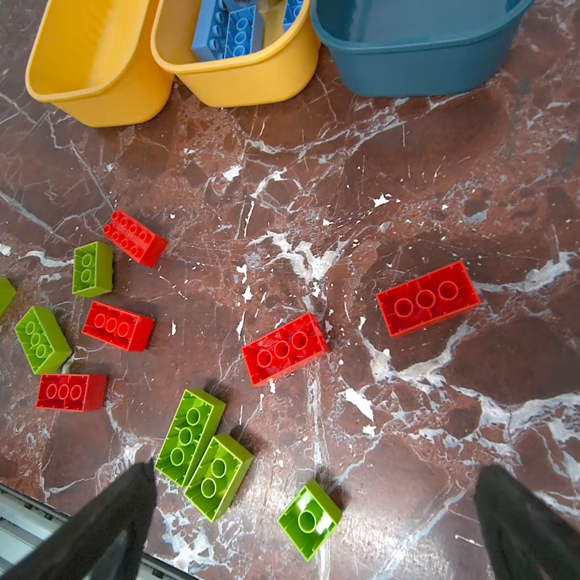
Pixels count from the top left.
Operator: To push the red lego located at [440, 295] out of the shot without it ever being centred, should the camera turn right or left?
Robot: left
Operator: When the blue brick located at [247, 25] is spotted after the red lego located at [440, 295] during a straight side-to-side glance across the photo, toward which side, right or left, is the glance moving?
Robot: left
